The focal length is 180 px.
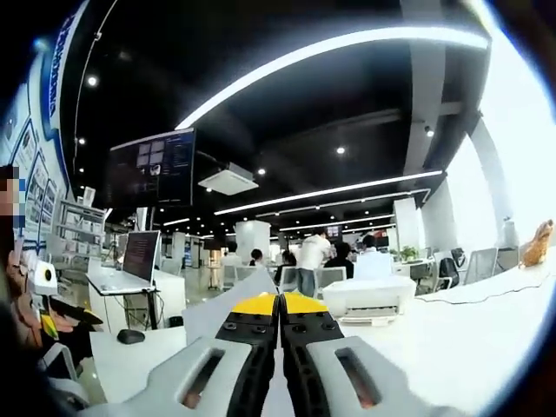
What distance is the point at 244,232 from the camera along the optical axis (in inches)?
209.38

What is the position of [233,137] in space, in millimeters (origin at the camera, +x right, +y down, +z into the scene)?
(-757, -1236, 2831)

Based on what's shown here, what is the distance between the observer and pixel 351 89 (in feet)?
6.157

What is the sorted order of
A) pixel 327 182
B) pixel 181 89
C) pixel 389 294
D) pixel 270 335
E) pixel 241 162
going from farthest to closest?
1. pixel 327 182
2. pixel 241 162
3. pixel 181 89
4. pixel 389 294
5. pixel 270 335

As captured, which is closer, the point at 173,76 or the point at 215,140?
the point at 173,76

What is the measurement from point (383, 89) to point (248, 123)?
2056 mm

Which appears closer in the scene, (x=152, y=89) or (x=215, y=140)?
(x=152, y=89)

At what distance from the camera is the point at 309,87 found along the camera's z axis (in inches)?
75.97

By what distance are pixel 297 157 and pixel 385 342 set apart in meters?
3.377

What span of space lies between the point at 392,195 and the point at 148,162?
5.732 m

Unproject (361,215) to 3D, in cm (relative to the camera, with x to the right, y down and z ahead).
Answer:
(268.1, 11.8, 546.2)

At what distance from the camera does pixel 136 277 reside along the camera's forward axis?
1.990 ft

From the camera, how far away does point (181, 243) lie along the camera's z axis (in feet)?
16.591

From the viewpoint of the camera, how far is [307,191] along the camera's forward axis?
4703 millimetres

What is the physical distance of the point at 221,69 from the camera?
1.599m

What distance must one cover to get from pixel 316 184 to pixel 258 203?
169.2 cm

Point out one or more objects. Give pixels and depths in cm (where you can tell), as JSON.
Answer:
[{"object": "held sheet", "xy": [228, 304]}, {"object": "laptop", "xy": [139, 256], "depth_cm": 64.5}, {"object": "mouse", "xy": [130, 336]}, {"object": "white printer", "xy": [378, 295], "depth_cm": 64.5}]

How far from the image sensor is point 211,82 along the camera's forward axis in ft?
5.714
